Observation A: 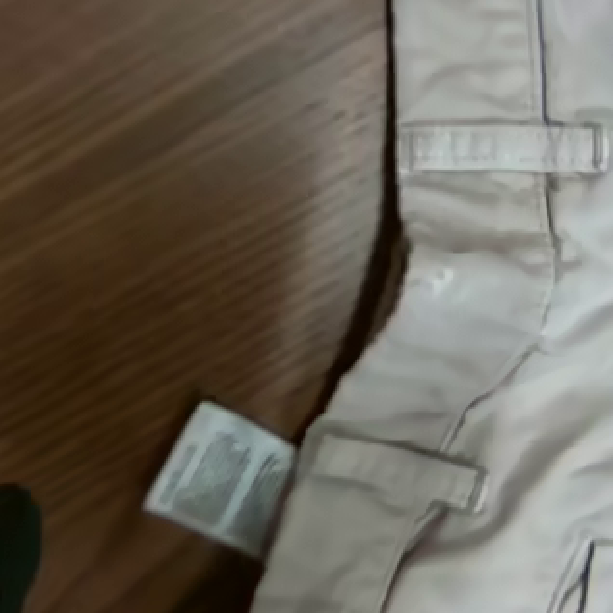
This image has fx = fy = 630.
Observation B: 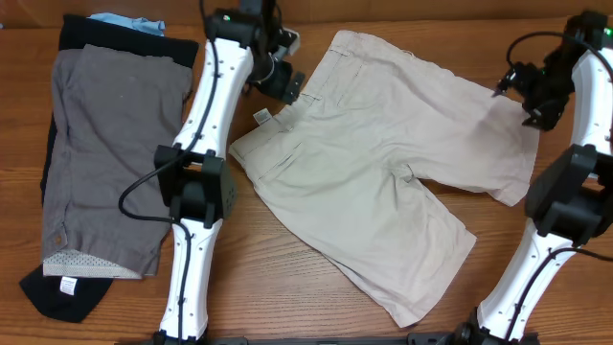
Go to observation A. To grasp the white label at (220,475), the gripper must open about 3.6 cm.
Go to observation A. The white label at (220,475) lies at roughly 19.2 cm from the camera.
